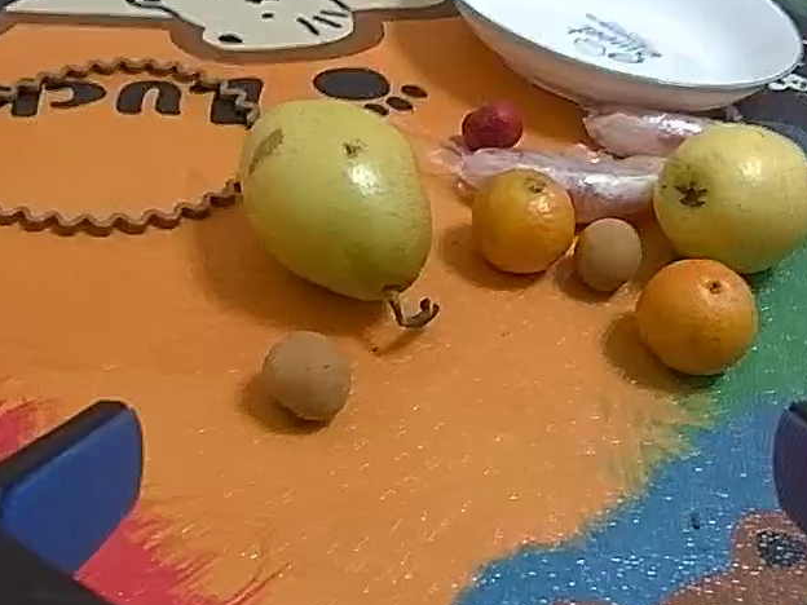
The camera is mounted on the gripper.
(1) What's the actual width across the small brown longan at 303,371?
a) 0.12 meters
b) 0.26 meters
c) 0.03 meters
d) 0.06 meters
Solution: c) 0.03 meters
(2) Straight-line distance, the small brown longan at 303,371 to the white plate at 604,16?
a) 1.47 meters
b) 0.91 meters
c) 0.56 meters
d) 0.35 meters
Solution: d) 0.35 meters
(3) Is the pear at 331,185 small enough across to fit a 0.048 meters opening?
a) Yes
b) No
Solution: b) No
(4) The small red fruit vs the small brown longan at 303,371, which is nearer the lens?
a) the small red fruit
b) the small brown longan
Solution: b) the small brown longan
